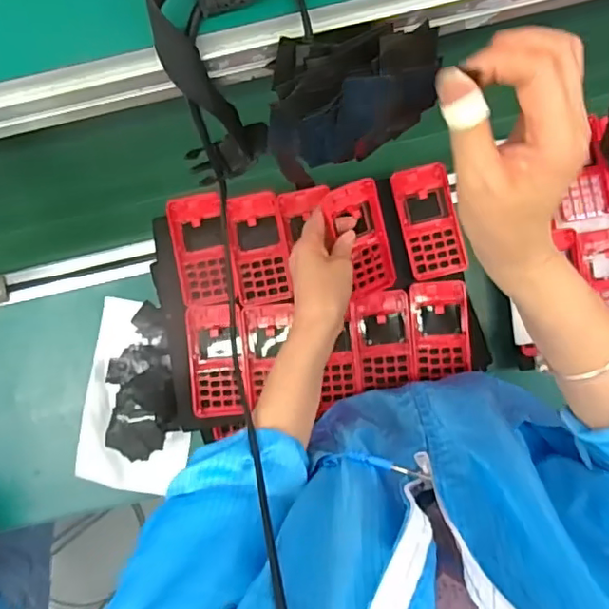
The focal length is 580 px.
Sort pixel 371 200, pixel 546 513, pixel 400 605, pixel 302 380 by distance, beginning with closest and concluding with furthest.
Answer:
pixel 400 605, pixel 546 513, pixel 302 380, pixel 371 200

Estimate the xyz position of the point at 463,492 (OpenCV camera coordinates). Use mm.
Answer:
(104, 123, 379)

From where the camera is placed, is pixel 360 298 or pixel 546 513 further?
pixel 360 298

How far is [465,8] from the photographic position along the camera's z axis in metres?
0.310

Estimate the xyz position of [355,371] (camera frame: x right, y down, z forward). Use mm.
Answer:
(58, 75, 648)

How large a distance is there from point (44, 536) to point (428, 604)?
1.078 metres

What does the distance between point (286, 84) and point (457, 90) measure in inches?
3.68

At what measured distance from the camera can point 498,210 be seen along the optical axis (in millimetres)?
303

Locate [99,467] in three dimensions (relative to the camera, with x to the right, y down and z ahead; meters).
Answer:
(-0.274, 0.218, 0.797)

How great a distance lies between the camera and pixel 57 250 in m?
0.825

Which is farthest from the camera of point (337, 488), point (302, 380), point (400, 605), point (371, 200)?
point (371, 200)

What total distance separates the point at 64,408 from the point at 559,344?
0.709m

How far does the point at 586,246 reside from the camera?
68.4 centimetres

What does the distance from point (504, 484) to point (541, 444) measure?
128 mm

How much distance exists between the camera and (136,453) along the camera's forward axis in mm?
713

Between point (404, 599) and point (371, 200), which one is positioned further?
point (371, 200)

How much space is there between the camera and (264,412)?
1.572 ft

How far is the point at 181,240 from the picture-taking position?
2.188 feet

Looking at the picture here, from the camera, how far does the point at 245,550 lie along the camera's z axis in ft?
1.260

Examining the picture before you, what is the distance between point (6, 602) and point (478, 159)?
1.088 meters

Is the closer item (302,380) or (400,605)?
(400,605)

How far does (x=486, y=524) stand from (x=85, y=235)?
0.695 metres

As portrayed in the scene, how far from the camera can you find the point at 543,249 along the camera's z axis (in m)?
0.330
